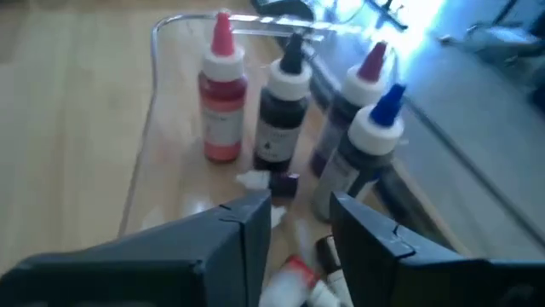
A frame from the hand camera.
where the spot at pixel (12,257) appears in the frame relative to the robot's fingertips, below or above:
below
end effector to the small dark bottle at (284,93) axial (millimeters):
79
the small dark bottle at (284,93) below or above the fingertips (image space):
above
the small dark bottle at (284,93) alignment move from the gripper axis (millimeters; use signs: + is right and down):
[-7, -31]
